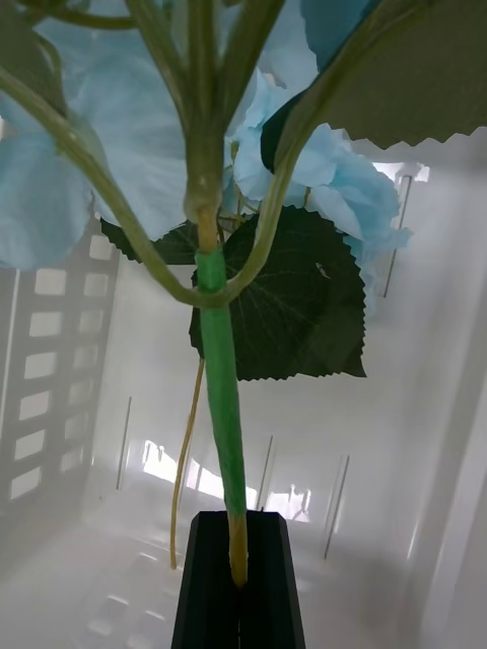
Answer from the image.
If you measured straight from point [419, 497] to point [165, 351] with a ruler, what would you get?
0.19 metres
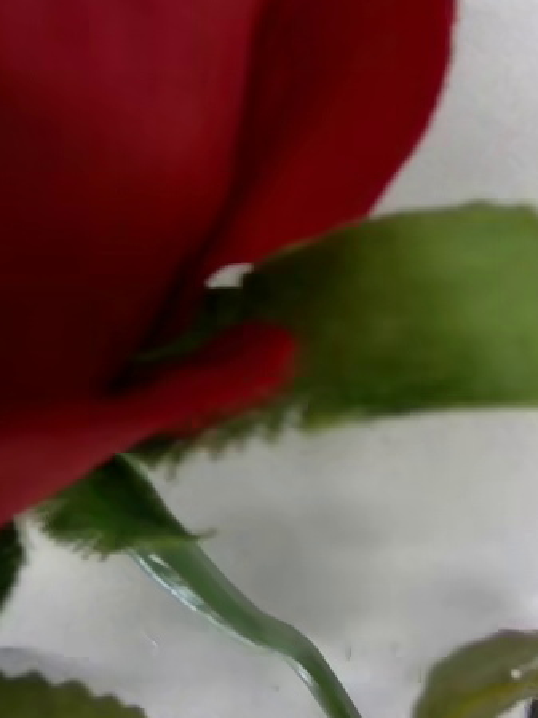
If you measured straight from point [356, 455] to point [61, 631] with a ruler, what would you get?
0.06 metres
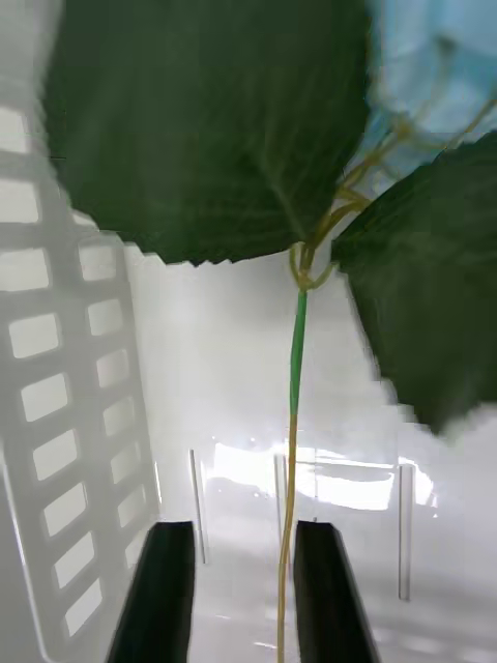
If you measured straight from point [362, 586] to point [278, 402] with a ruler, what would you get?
0.11 metres
